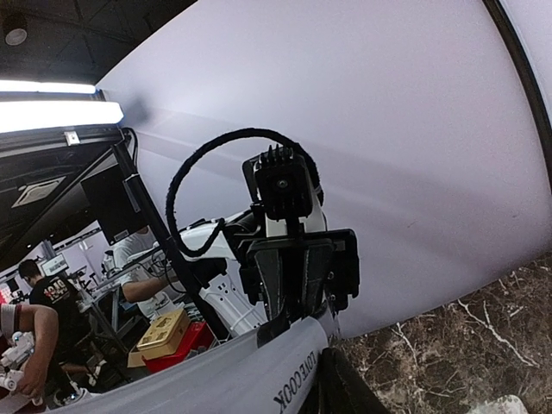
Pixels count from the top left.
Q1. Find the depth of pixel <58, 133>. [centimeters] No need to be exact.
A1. Around 52 centimeters

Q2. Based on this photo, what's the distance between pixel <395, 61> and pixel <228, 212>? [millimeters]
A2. Around 519 millimeters

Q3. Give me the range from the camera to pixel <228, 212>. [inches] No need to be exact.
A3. Around 28 inches

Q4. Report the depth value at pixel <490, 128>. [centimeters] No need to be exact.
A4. Around 53 centimeters

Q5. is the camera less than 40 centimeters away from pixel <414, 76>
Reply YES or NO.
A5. NO

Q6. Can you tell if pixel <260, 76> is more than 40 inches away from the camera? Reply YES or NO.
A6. NO

